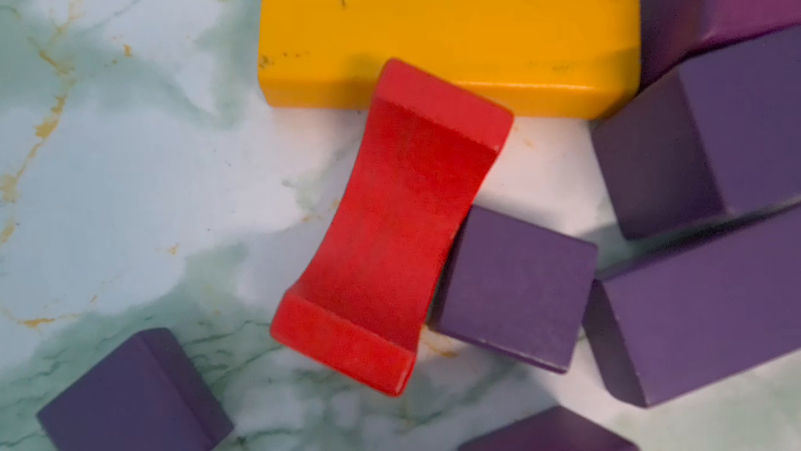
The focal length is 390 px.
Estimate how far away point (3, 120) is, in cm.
10.8
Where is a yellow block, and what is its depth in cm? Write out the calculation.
Pixel: (529, 36)
Opposite edges: (261, 29), (639, 45)
Apparent span = sqrt((639 - 261)^2 + (45 - 29)^2) = 378 px
Actual span ≈ 9.0 cm
Depth = focal length * actual span / apparent span = 390 * 9.0 / 378 = 9.3 cm
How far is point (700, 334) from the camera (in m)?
0.090
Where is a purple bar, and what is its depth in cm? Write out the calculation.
Pixel: (517, 278)
Opposite edges: (447, 266), (583, 311)
Apparent span = sqrt((583 - 447)^2 + (311 - 266)^2) = 143 px
Actual span ≈ 3.2 cm
Depth = focal length * actual span / apparent span = 390 * 3.2 / 143 = 8.7 cm
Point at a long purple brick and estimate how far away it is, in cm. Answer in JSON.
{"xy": [702, 310], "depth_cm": 9.0}
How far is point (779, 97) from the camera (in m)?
0.078
